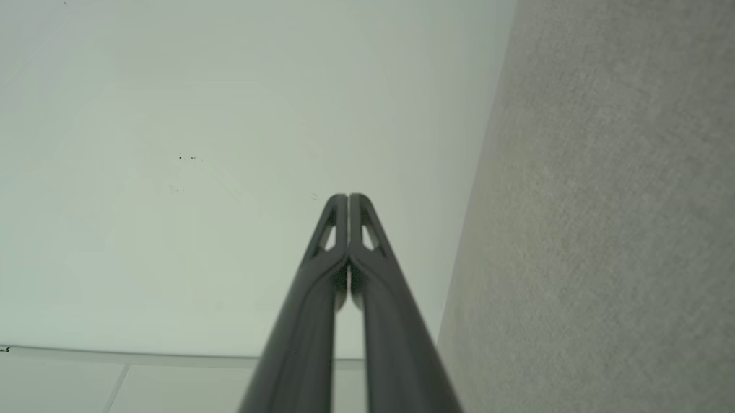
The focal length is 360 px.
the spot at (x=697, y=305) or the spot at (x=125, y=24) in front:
spot at (x=697, y=305)
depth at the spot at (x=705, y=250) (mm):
143
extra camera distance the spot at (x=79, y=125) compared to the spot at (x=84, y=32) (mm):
91
